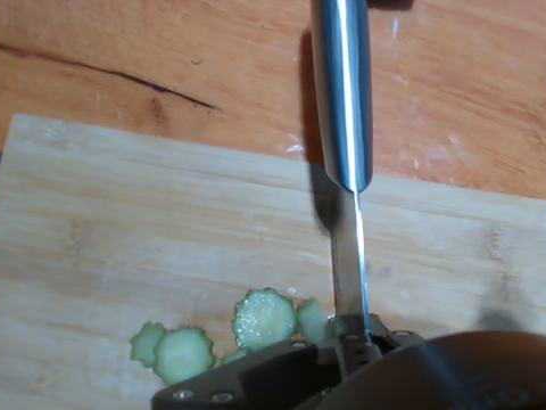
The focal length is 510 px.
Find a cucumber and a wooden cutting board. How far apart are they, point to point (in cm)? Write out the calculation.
Cucumber: pixel (265, 318), depth ≈ 26.6 cm
Wooden cutting board: pixel (146, 223), depth ≈ 28.3 cm
Gap across the image ≈ 8.2 cm
Depth gap = 28.3 − 26.6 = 1.7 cm
Distance = √(gap across the image² + depth gap²) = √(8.2² + 1.7²) = 8.4 cm
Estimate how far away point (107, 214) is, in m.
0.285
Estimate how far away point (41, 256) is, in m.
0.284
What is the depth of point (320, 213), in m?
0.277
